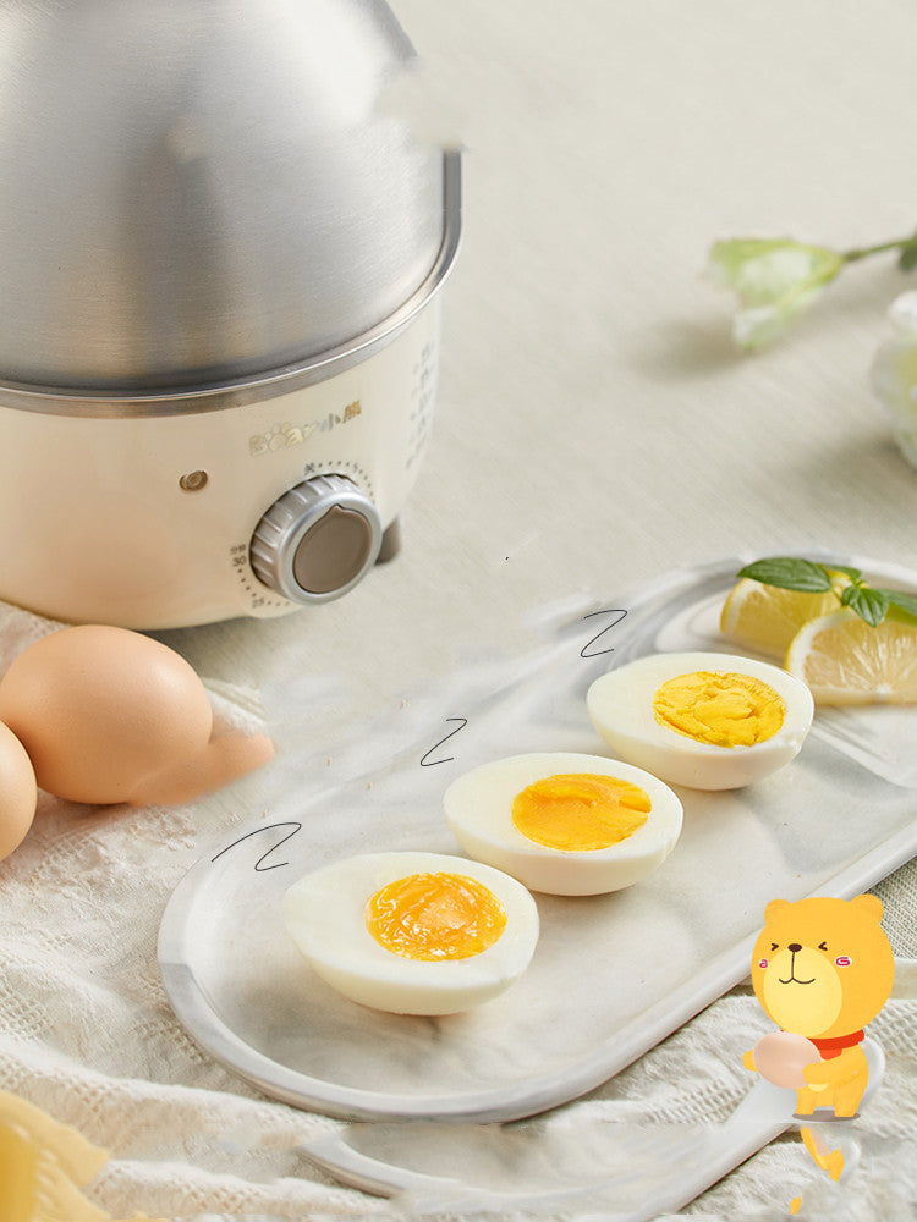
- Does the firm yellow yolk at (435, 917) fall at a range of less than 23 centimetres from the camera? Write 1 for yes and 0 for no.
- 0
